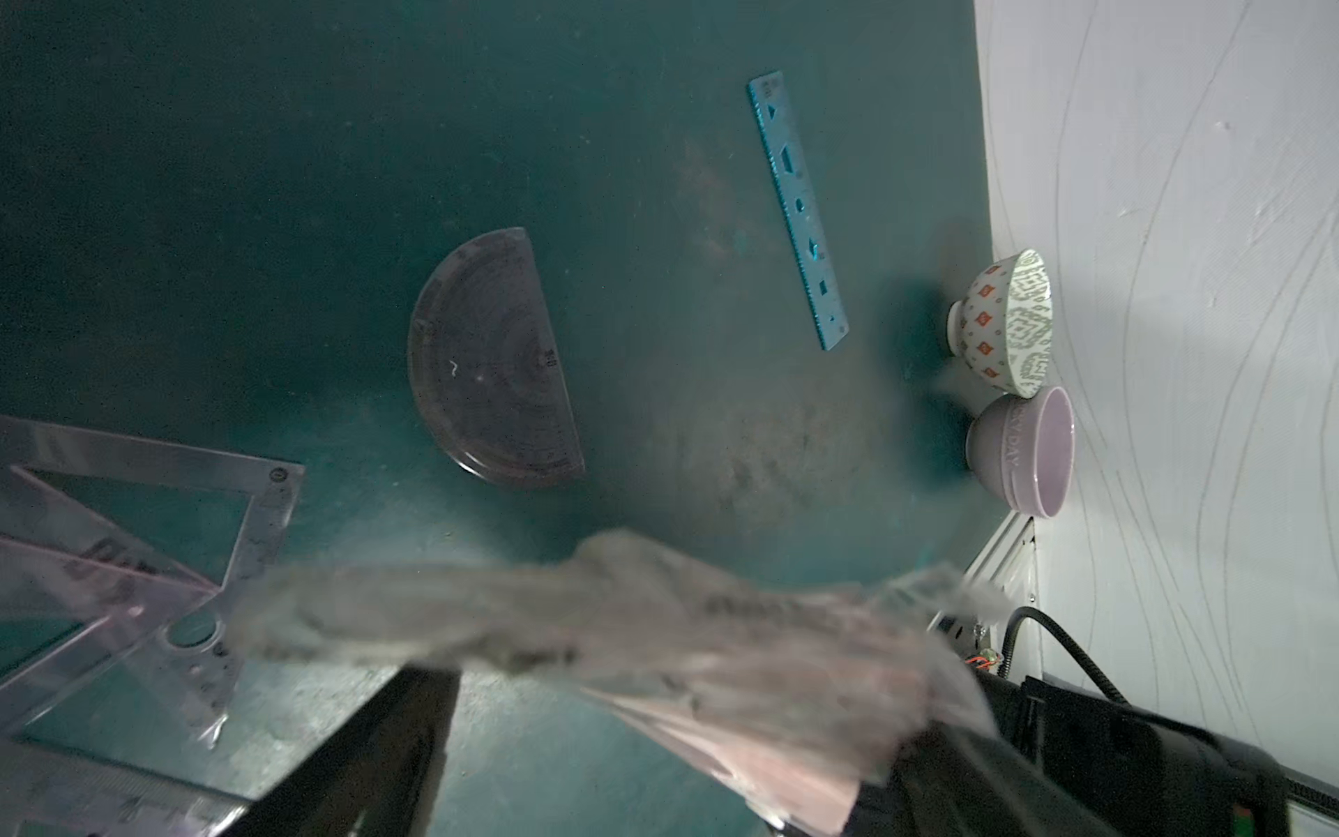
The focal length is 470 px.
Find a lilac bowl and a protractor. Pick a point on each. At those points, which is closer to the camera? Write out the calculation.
Lilac bowl: pixel (1025, 453), depth ≈ 39.9 cm
Protractor: pixel (492, 362), depth ≈ 18.0 cm
Compare the depths: 18.0 < 39.9
Closer: protractor
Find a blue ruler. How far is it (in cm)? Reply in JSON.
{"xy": [797, 209], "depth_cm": 28.9}
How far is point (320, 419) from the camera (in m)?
0.148
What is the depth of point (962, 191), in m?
0.434
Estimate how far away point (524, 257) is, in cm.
18.7
